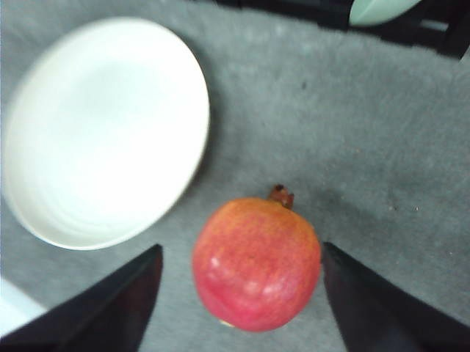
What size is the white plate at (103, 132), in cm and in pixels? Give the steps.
Physical span ≈ 19.7 cm
Edge pixels: (95, 249), (117, 18)
Span in the image = √((117 - 95)² + (249 - 18)²) = 232 px
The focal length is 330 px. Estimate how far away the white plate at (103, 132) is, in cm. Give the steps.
Distance = focal length × physical span / span in the image = 330 × 19.7 / 232 = 28.0 cm
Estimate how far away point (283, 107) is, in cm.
25.7
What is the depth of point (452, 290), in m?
0.204
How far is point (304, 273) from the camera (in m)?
0.174
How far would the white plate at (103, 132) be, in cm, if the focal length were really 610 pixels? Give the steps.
Distance = focal length × physical span / span in the image = 610 × 19.7 / 232 = 51.8 cm
